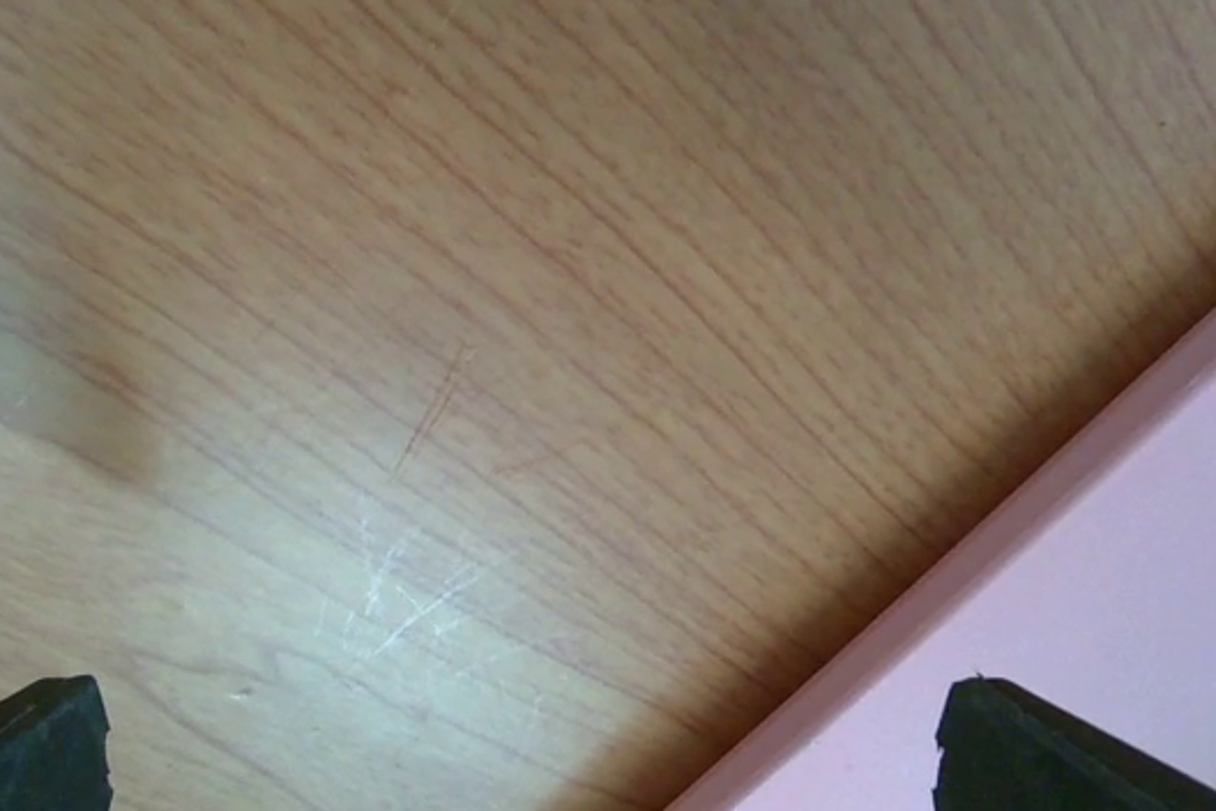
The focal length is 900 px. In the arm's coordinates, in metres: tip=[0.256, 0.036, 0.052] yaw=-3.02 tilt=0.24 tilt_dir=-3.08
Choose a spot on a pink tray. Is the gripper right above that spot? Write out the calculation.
Pink tray: at (1106, 590)
Going straight down, the gripper lands at: (457, 531)
Error right in the picture ≈ 0.119 m
Error up in the picture ≈ -0.030 m
Picture right, in the arm's axes = (cos(yaw), sin(yaw)) = (cos(-3.02), sin(-3.02)) = (-0.993, -0.121)
Picture up, in the arm's axes = (-sin(yaw), cos(yaw)) = (0.121, -0.993)
Move = error right · picture right + error up · picture up = 0.119 · (-0.993, -0.121) + (-0.030) · (0.121, -0.993) = (-0.122, 0.015) m
New position = tip + move = (0.256, 0.036) + (-0.122, 0.015) = (0.134, 0.051) m
Distance to move = √((-0.122)² + 0.015²) = 0.123 m
Lined up (within 0.02 m)? 0.123 ≥ 0.02, so no
